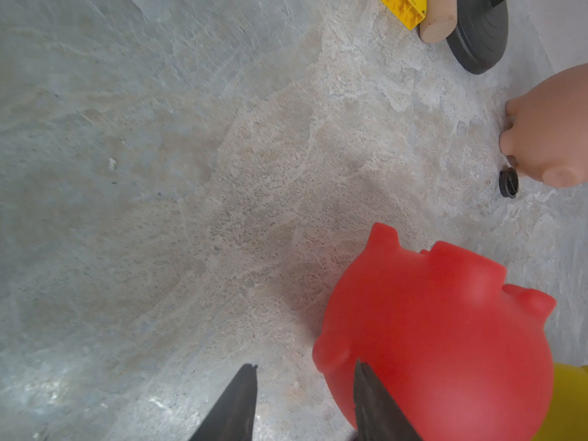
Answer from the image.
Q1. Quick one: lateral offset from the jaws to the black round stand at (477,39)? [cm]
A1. 17.1cm to the right

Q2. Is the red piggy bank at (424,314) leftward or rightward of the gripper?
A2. right

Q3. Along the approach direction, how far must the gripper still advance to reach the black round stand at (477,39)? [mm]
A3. 238mm

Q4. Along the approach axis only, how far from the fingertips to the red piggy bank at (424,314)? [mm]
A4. 12mm

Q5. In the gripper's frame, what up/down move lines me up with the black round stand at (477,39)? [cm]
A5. 13.8cm up

